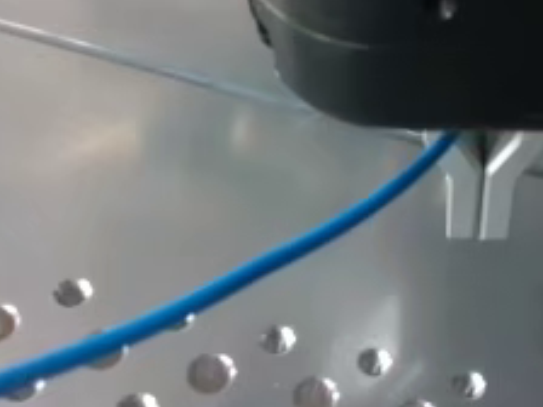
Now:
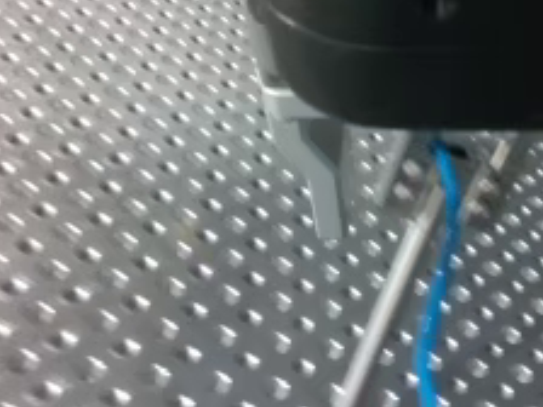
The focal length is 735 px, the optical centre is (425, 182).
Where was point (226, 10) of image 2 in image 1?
out of view
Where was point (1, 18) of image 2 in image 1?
out of view
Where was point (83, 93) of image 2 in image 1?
out of view
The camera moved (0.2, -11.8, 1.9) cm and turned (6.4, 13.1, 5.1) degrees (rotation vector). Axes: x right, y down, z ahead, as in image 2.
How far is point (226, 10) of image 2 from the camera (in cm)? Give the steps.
Match in image 1: out of view, so can't triangulate
Estimated depth ~ 45.8 cm
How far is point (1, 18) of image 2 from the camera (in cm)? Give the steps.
Match in image 1: out of view, so can't triangulate
Estimated depth ~ 37.2 cm
